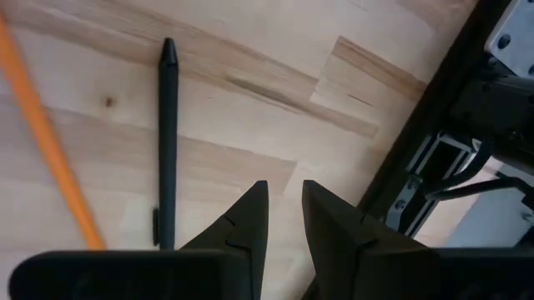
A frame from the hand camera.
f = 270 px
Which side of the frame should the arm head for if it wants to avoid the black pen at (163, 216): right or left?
right
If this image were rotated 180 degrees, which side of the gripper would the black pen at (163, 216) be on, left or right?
right
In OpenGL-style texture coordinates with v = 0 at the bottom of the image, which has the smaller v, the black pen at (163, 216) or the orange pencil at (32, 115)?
the black pen
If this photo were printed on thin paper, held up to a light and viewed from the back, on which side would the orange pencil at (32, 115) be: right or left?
right
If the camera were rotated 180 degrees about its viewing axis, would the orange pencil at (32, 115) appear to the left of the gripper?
no
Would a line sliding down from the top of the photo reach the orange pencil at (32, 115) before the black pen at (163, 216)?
yes
